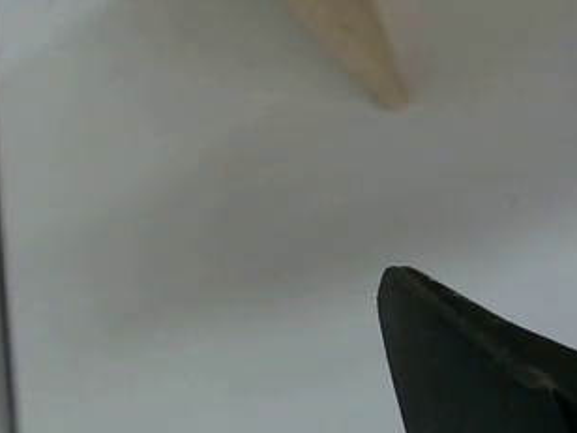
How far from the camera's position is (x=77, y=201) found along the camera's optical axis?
1.627 ft

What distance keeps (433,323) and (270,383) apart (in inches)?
11.13

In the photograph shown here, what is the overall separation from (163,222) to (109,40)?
15.6cm

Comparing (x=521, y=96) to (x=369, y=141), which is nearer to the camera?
(x=521, y=96)

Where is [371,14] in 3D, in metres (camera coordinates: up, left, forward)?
(0.108, -0.044, 0.397)

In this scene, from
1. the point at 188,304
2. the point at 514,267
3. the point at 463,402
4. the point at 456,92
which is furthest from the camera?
the point at 188,304

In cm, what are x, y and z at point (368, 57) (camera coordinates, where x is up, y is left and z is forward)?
(7.4, -3.6, 34.7)

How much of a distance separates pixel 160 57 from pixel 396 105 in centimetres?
17.9

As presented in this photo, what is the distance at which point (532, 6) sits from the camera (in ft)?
1.249

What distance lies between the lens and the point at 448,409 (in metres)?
0.117

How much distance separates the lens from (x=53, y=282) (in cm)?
48.9

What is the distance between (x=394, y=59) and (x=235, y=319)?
6.63 inches

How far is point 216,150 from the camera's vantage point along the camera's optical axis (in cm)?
45.1

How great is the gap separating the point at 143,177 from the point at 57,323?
11.5 cm

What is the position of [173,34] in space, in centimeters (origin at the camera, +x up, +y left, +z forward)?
(12.4, 7.9, 49.2)

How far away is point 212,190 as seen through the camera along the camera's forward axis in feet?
1.457

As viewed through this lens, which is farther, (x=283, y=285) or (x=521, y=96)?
(x=283, y=285)

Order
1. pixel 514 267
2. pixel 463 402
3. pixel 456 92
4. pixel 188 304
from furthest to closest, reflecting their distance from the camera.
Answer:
1. pixel 188 304
2. pixel 456 92
3. pixel 514 267
4. pixel 463 402

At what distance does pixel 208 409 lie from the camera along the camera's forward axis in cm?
40.8

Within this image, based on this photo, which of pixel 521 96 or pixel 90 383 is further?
pixel 90 383

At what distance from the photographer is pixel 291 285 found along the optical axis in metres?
0.404

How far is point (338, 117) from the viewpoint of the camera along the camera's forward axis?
416mm

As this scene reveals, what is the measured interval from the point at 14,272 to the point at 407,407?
1.417 ft
